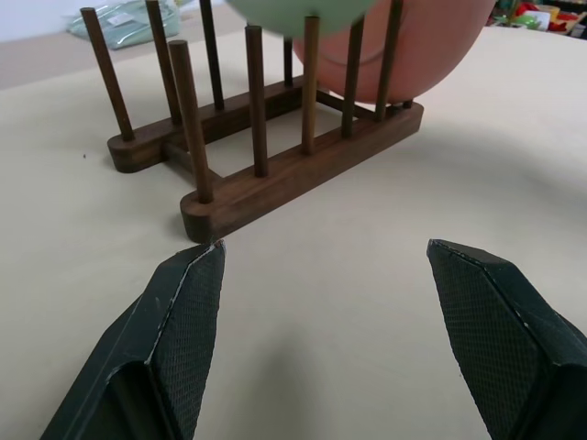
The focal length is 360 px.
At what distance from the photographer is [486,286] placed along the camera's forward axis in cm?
7.4

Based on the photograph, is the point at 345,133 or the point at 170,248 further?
the point at 345,133

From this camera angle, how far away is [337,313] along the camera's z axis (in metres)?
0.15

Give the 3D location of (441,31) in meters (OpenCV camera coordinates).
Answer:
(0.091, -0.117, 0.220)

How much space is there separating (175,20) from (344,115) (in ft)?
1.44

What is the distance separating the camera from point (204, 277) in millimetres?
87

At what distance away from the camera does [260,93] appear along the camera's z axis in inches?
7.09

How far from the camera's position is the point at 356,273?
0.17m

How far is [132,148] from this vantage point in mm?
238

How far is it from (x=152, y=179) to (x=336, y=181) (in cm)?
12.1

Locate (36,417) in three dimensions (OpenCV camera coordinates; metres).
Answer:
(-0.088, 0.067, 0.121)

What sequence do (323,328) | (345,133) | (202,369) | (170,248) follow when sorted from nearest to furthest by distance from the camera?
(202,369), (323,328), (170,248), (345,133)

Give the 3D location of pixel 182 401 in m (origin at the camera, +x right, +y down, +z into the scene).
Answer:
(-0.021, 0.034, 0.067)

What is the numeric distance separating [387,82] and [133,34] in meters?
0.40

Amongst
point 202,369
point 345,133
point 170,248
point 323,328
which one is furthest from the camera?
point 345,133

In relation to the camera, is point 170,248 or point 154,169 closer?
point 170,248

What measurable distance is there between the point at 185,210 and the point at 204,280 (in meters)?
0.11

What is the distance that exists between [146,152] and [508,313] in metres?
0.24

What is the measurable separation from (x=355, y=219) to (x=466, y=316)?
126 mm

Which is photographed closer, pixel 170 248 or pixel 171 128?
pixel 170 248

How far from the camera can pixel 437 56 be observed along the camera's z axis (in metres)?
0.24

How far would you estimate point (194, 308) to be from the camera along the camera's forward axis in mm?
77

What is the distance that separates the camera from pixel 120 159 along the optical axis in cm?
23.9
